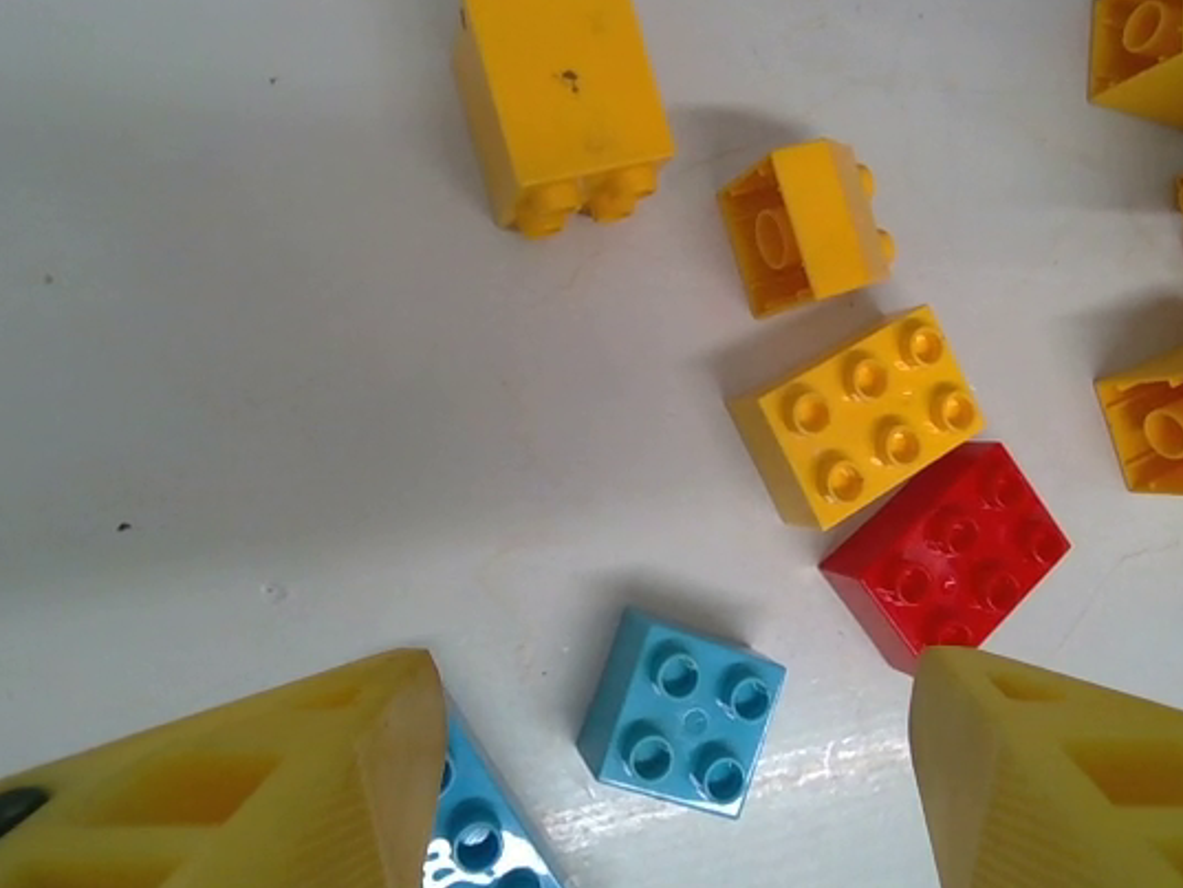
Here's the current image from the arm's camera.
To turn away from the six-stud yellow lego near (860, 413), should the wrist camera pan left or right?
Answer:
left
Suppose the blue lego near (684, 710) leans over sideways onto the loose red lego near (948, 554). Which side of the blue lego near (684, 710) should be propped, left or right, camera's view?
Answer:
right
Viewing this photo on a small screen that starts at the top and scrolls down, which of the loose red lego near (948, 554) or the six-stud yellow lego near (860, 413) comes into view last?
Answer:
the loose red lego
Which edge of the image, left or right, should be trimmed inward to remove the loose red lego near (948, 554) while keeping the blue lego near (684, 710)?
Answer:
right
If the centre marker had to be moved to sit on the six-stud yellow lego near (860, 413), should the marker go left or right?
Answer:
right
